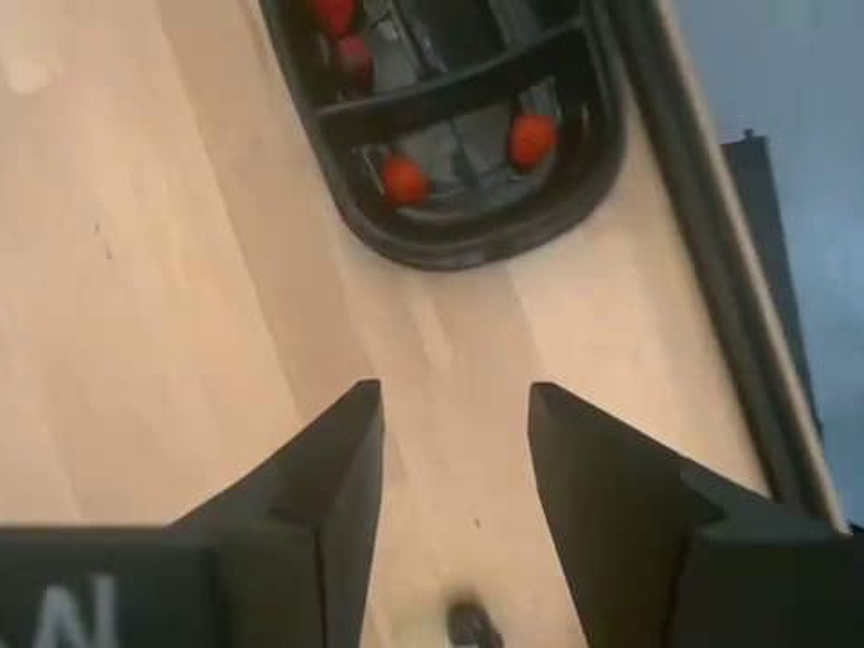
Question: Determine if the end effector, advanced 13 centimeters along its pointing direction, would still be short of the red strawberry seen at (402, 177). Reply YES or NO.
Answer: YES

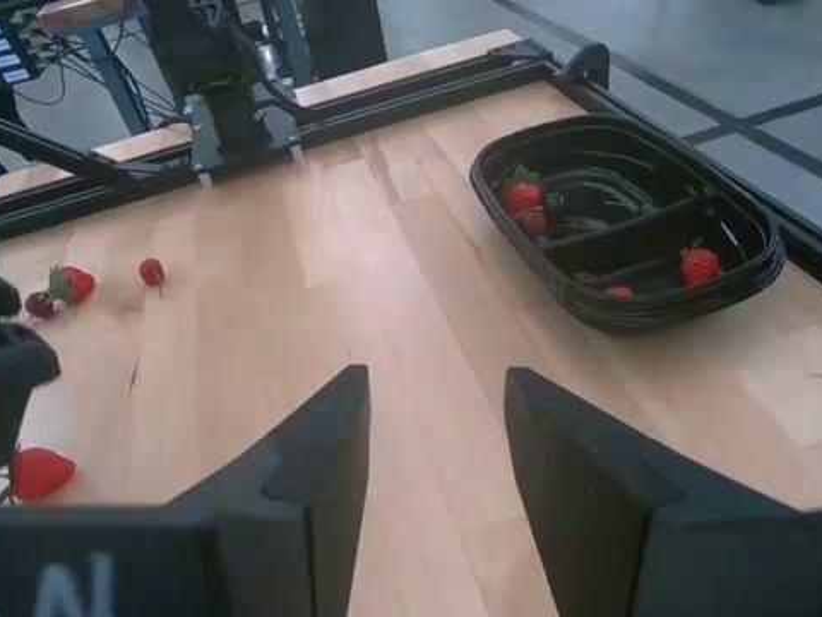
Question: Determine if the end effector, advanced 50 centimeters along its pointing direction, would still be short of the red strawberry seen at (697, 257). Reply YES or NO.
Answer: NO

